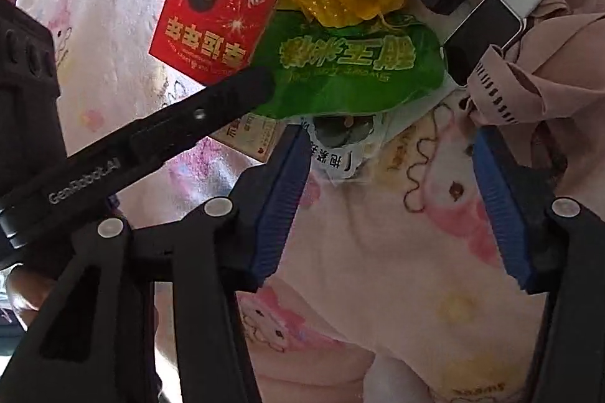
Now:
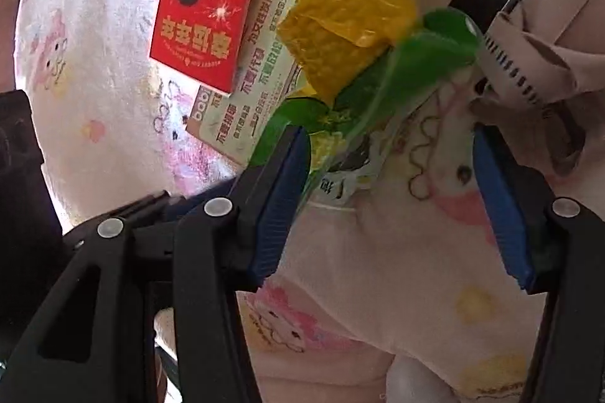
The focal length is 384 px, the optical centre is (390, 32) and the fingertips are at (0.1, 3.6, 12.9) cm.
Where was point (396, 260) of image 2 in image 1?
[387, 266]
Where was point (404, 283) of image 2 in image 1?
[393, 287]
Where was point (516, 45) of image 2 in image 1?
[500, 72]
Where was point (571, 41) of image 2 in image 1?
[548, 73]
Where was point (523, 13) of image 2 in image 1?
[518, 48]
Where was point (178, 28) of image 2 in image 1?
[186, 31]
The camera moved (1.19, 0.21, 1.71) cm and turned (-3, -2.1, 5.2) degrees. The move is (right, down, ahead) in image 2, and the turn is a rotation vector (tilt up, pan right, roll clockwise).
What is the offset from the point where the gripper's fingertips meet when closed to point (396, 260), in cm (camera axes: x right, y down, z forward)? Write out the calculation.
Same point in image 1: (387, 266)
Lens distortion: noticeable, but triangulation still works here
Without the rotation = (387, 266) rotated by (3, 2.1, -5.2) degrees = (421, 238)
Parallax in x = 421 − 396 = 25 px
Pixels from centre = 421 − 390 = 31 px
Depth = (focal length × move right − pixels from centre × move ahead) / parallax = (384 × 1.19 − 31 × 1.71) / 25 = (456.96 − 53.01) / 25 = 403.95 / 25 = 16.2 cm
Right of the camera ≈ 0.3 cm
Down from the camera ≈ 11.0 cm
Offset = (right, down, depth) − fingertips = (0.3, 11.0, 16.2) − (0.1, 3.6, 12.9) = (0.2, 7.4, 3.3) cm
Is that point where the fingertips would close? no
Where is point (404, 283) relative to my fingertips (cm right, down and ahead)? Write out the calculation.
Same point in image 1: (393, 287)
Lens distortion: too large to triangulate
Estimated depth ≈ 14.9 cm
Right of the camera ≈ 0.7 cm
Down from the camera ≈ 11.5 cm
Offset = (right, down, depth) − fingertips = (0.7, 11.5, 14.9) − (0.1, 3.6, 12.9) = (0.6, 7.9, 2.0) cm
Is that point where the fingertips would close? no
